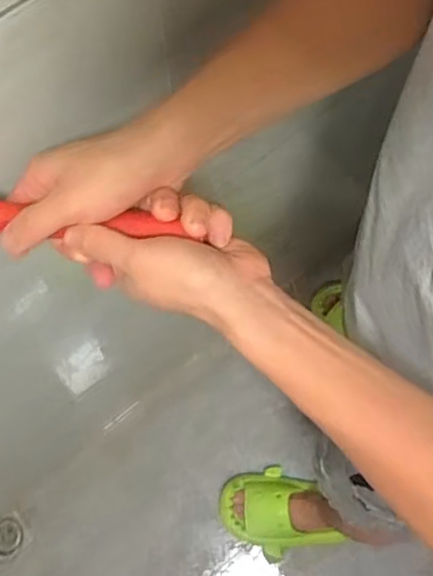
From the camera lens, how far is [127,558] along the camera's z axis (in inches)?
52.94

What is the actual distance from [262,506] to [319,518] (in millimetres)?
117

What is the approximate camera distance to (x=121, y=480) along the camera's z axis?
137.8 centimetres

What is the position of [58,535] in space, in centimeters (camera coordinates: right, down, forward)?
(-35.0, 54.3, 133.8)

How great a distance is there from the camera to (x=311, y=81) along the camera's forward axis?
375mm

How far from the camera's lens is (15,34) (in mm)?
335

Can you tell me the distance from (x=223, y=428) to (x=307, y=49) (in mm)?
1148

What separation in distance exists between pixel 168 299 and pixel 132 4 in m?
0.19

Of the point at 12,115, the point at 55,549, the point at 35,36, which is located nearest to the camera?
the point at 35,36

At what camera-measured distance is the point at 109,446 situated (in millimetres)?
1381

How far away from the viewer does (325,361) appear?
13.95 inches

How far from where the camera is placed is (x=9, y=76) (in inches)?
14.10

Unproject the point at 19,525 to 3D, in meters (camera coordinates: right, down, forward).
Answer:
(-0.435, 0.520, 1.331)

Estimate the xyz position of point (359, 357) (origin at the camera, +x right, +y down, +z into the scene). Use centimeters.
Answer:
(8.4, 4.0, 35.9)

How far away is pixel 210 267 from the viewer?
1.170ft

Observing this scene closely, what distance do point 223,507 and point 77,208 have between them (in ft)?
3.53

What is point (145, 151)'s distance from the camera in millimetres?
362

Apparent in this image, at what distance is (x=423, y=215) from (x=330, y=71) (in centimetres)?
11.1

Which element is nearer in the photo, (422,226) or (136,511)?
(422,226)

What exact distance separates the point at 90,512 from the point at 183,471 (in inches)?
8.84

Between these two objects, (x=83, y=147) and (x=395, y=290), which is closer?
(x=83, y=147)

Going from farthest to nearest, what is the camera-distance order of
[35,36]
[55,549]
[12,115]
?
[55,549], [12,115], [35,36]

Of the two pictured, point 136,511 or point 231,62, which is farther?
point 136,511
